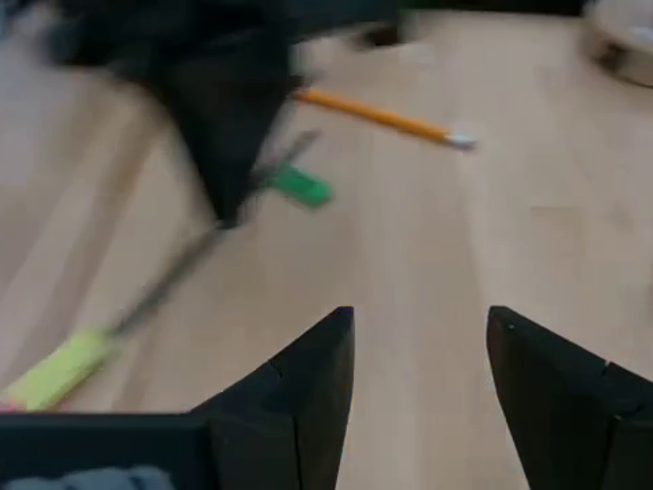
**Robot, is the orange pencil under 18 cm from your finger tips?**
no

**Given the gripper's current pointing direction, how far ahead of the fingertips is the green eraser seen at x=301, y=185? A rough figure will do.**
Along the tool axis, the green eraser seen at x=301, y=185 sits beyond the tool tip by 21 cm.

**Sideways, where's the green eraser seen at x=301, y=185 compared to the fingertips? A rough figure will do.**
The left-right offset of the green eraser seen at x=301, y=185 with respect to the end effector is 7 cm to the left.

